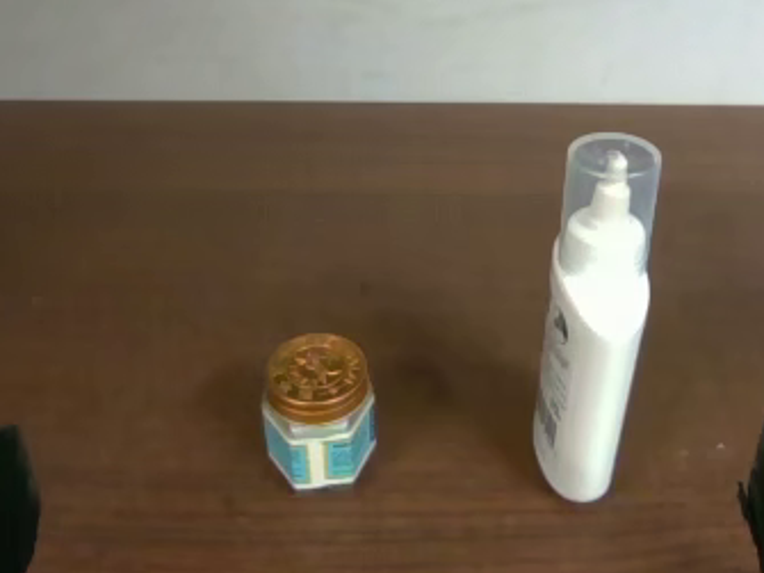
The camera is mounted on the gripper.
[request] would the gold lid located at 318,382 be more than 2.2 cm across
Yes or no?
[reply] Yes.
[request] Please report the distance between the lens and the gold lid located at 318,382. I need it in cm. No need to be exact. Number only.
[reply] 27
